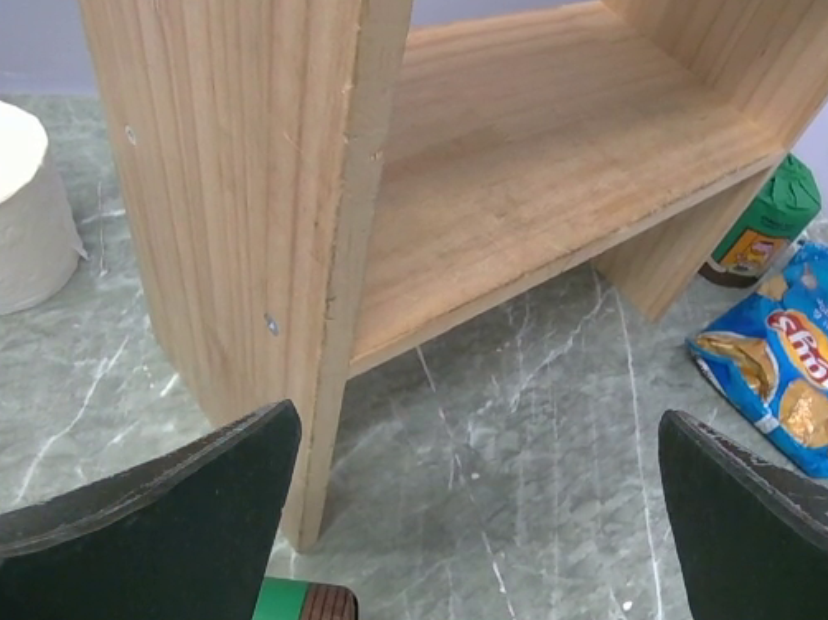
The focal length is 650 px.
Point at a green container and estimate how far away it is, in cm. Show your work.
Location: (787, 205)
Edge pixels: (725, 284), (810, 173)
Apparent size = √((810 - 725)² + (284 - 173)²) = 140 px
Real size ≈ 13.9 cm
Distance = focal length · real size / apparent size = 650 · 13.9 / 140 = 64.5 cm
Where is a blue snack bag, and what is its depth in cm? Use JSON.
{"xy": [809, 356], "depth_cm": 62.5}
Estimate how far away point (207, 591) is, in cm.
10.5
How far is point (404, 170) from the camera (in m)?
0.336
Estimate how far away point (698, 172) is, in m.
0.414
